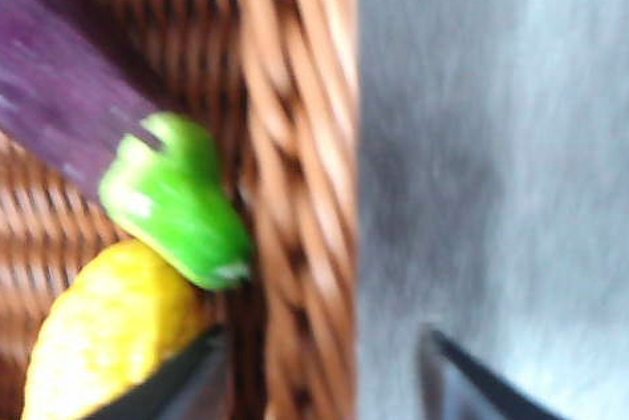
If the gripper needs to retreat from the purple eggplant, does it go right or left from the camera's viewpoint?
Answer:
right
Were the purple eggplant dragged directly toward the gripper, would it drift left or right in this view?
Answer:
right
